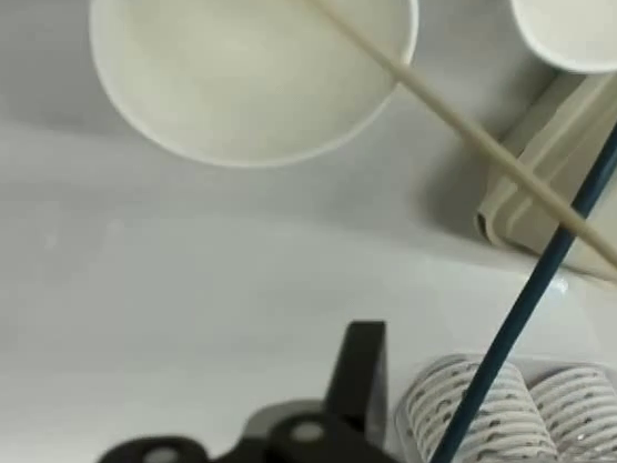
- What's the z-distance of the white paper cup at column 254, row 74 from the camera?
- About 26.7 cm
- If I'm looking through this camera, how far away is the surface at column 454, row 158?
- About 42.2 cm
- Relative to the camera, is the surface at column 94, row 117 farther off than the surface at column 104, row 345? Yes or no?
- No
